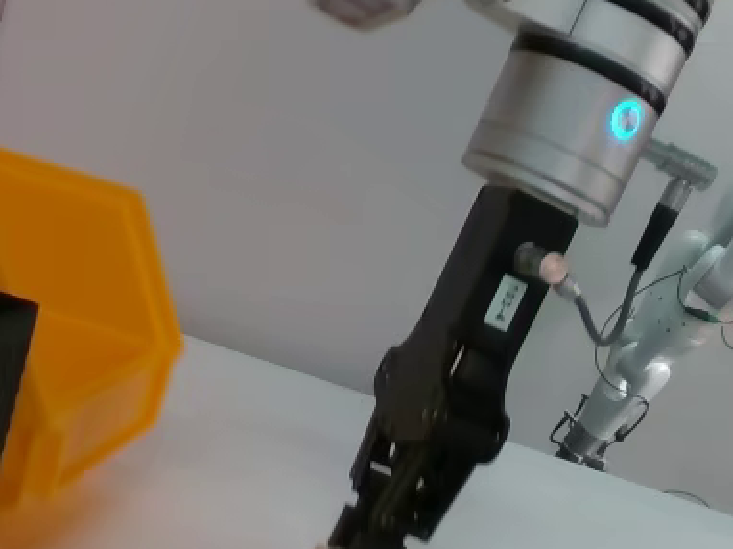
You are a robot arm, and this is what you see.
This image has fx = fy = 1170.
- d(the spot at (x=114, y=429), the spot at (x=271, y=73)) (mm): 381
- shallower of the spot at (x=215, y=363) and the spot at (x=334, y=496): spot at (x=334, y=496)
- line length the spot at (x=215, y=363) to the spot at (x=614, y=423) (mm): 1299
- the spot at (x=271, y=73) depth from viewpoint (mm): 786
